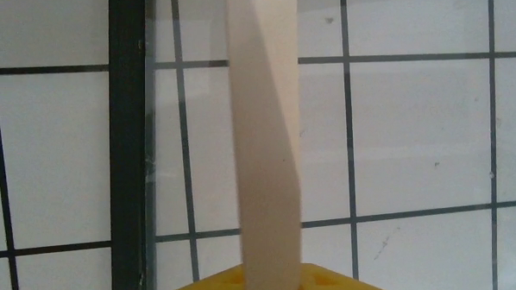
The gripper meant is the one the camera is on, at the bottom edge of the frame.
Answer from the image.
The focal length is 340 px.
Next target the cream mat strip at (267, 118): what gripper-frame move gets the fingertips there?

left: 0.2 cm, up: 5.2 cm, back: 1.3 cm

